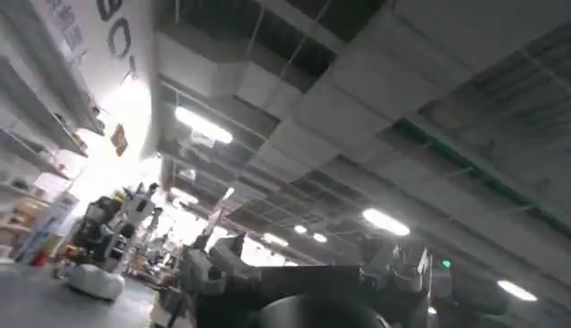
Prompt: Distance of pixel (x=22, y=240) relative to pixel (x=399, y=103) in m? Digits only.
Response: 4.48

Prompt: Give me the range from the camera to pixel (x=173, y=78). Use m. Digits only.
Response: 5.20

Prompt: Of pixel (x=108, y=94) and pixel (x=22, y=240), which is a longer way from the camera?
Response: pixel (x=108, y=94)

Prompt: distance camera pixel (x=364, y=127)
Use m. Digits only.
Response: 3.89

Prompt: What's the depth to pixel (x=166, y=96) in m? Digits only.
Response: 6.09

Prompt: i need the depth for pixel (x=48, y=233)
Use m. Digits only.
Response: 3.76

